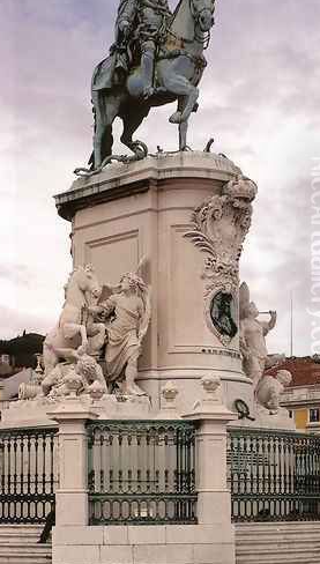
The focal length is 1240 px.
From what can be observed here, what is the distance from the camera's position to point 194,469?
16673 millimetres

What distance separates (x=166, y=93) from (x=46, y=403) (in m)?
6.05

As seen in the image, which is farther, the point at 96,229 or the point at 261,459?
the point at 96,229

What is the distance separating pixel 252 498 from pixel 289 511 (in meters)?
1.01

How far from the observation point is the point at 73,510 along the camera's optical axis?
52.2 feet

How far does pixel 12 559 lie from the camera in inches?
646

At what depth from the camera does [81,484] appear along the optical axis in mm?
16048

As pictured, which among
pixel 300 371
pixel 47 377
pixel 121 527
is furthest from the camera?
pixel 300 371

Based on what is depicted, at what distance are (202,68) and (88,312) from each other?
5.17m

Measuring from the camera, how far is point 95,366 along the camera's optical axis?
19.9 m

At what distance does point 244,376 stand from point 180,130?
4.53 metres

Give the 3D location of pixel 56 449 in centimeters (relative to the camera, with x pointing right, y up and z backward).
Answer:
(-156, -250, -1858)

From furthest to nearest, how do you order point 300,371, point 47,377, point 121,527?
1. point 300,371
2. point 47,377
3. point 121,527

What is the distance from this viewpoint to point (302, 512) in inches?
750

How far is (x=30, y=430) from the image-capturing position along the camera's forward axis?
18.0 metres

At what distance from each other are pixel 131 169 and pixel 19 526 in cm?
697

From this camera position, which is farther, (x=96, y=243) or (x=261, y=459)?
(x=96, y=243)

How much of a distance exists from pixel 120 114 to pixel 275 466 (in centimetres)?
804

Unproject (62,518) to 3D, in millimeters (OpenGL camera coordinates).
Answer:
(-1241, -3022, -15850)

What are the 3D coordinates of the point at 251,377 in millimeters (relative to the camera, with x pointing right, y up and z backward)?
(1606, -1677, -21773)

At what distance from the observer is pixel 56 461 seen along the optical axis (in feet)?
61.3

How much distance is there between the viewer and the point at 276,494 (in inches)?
732
